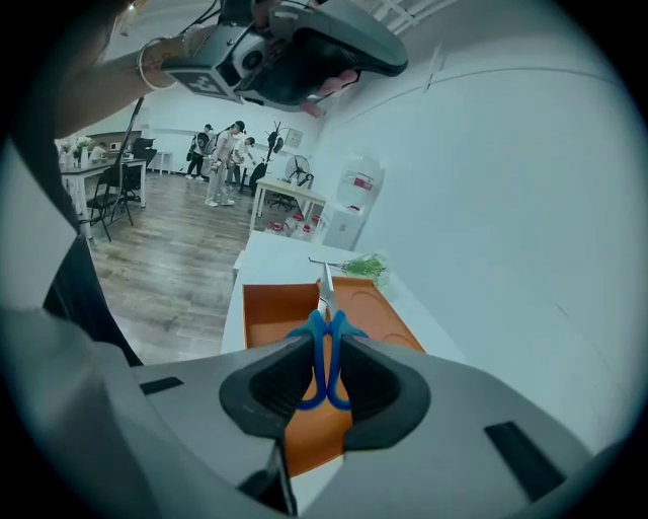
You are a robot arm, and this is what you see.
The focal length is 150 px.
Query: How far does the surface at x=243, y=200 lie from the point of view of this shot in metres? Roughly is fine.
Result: 3.1
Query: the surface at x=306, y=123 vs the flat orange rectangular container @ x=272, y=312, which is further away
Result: surface at x=306, y=123
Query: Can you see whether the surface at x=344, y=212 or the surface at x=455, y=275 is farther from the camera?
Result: surface at x=344, y=212
